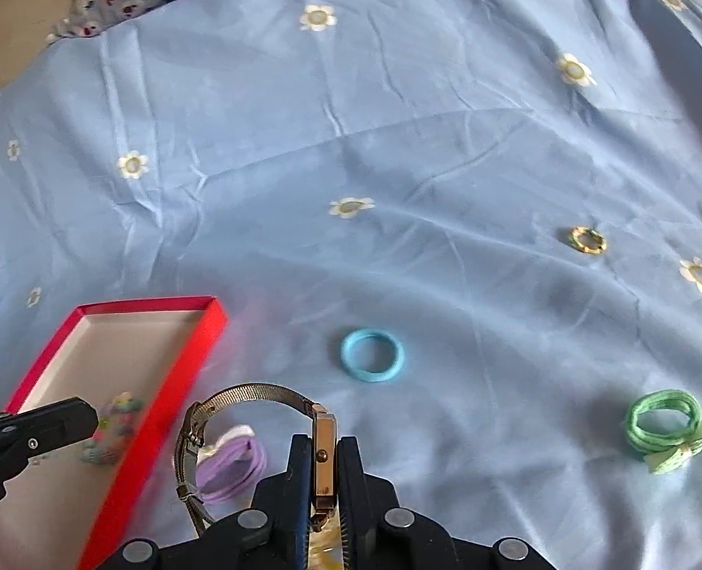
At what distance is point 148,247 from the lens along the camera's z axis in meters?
0.453

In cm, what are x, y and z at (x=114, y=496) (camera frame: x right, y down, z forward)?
(-13.9, 11.9, 16.0)

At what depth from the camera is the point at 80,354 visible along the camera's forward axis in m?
0.312

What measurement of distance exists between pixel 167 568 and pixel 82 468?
23.7cm

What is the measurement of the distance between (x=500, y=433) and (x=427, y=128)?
335 millimetres

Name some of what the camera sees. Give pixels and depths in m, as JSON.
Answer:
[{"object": "watch", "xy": [321, 454], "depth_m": 0.102}]

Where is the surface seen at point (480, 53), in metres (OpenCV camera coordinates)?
(0.158, -0.285, 0.369)

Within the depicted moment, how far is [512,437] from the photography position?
6.35 inches

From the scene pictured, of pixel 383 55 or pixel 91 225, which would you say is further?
pixel 91 225

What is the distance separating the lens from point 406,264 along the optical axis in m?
0.276

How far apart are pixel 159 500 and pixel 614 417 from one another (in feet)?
0.857

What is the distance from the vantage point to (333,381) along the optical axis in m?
0.219

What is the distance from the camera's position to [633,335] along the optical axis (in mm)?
173

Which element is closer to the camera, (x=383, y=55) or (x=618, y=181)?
(x=618, y=181)

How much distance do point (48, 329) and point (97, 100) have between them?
0.353 metres

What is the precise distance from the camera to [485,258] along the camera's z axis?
25.8 centimetres

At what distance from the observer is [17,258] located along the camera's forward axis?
1.705ft

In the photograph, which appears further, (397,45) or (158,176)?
(158,176)
